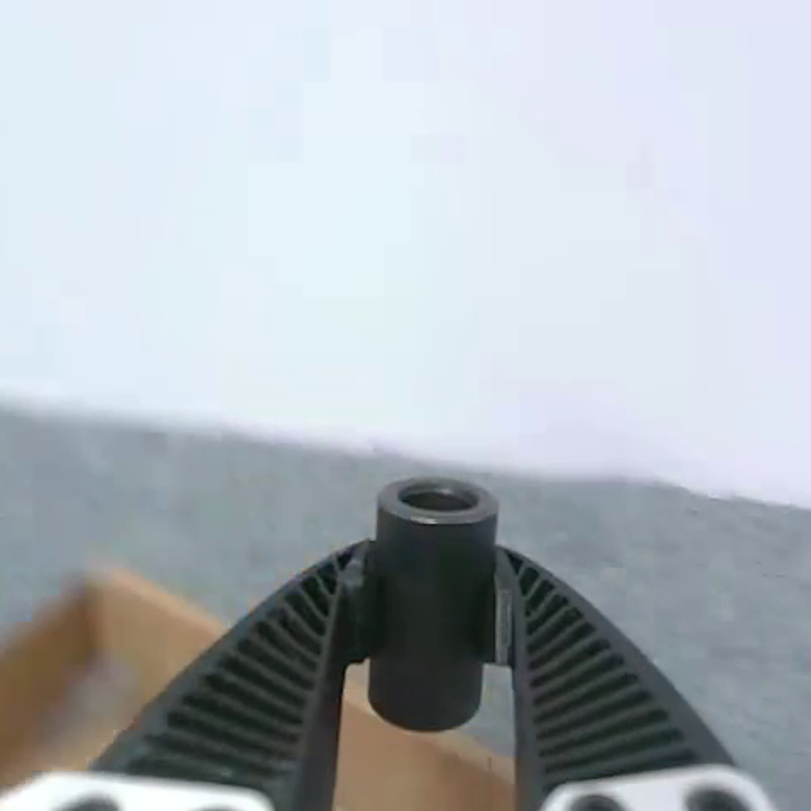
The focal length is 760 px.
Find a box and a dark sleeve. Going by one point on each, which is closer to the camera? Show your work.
Box: pixel (17, 700), depth ≈ 19.2 cm
Dark sleeve: pixel (433, 598), depth ≈ 11.3 cm
Depths: 11.3 < 19.2
Closer to the camera: dark sleeve
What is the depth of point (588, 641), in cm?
9.6
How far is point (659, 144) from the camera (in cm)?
27.9
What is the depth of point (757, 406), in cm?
33.8
